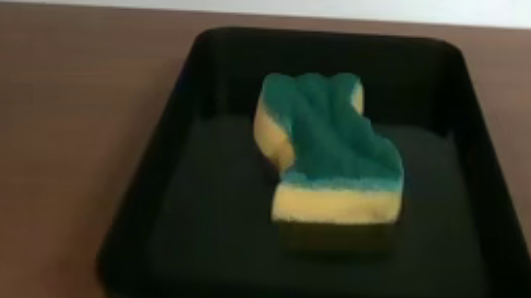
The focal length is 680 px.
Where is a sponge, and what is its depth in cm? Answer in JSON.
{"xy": [336, 161], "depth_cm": 37.1}
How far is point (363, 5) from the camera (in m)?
0.614
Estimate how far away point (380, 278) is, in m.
0.339
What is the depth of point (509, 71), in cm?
53.0
